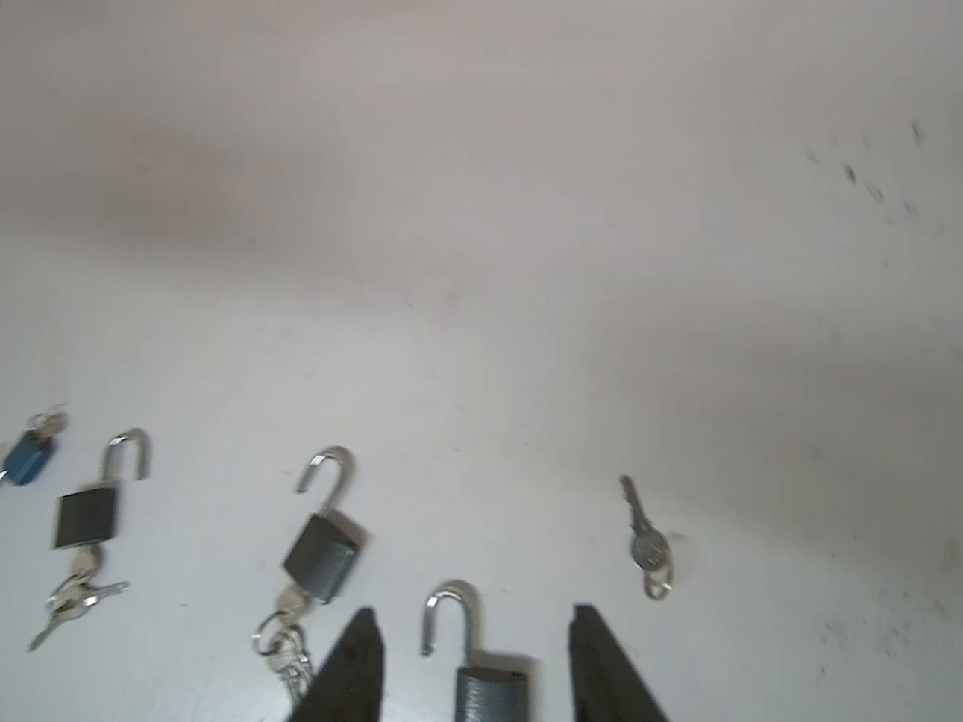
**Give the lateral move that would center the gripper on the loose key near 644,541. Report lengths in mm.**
79 millimeters right

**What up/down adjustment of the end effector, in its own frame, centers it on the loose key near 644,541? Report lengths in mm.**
90 millimeters down

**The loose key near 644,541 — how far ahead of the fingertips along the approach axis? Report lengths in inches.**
About 4.2 inches

